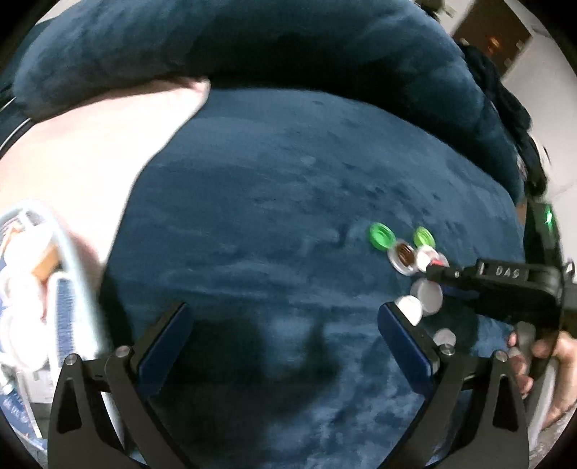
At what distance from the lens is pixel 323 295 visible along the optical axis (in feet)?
0.623

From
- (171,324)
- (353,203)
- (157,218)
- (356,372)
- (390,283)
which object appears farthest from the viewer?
(353,203)

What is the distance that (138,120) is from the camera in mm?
243

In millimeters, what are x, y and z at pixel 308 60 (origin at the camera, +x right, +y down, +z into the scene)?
(36, -317, 296)

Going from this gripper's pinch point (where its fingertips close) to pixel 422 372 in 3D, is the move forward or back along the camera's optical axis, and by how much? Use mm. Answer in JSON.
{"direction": "back", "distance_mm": 70}

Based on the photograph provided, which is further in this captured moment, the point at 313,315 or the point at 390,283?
the point at 390,283

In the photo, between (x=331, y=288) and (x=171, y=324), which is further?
(x=331, y=288)

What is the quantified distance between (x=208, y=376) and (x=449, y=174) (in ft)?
1.766

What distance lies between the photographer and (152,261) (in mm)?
168

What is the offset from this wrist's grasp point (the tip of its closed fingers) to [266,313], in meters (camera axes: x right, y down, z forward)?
(-0.017, 0.025, 0.042)

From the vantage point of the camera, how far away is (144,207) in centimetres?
18.7

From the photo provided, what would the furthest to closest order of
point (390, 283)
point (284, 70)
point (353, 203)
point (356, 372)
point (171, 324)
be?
point (284, 70), point (353, 203), point (390, 283), point (356, 372), point (171, 324)

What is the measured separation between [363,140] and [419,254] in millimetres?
215

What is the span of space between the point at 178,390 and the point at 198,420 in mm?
30

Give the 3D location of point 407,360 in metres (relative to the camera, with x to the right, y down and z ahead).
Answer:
(0.051, 0.052, 0.075)

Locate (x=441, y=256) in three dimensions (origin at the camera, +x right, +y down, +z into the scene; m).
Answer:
(0.194, 0.021, 0.231)

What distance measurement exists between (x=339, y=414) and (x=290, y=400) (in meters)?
0.048

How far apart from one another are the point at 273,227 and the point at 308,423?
0.182 m

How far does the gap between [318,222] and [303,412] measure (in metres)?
0.181

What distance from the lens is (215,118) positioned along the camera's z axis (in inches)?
11.01

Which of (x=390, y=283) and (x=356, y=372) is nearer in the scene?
(x=356, y=372)

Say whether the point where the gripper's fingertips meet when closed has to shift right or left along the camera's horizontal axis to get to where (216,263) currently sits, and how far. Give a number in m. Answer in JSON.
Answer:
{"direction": "left", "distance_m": 0.061}

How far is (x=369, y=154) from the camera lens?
317 millimetres

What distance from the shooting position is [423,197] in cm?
30.2

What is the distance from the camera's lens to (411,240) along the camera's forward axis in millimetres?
248

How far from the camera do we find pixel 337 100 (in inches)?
15.00

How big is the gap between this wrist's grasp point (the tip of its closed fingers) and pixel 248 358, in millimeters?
69
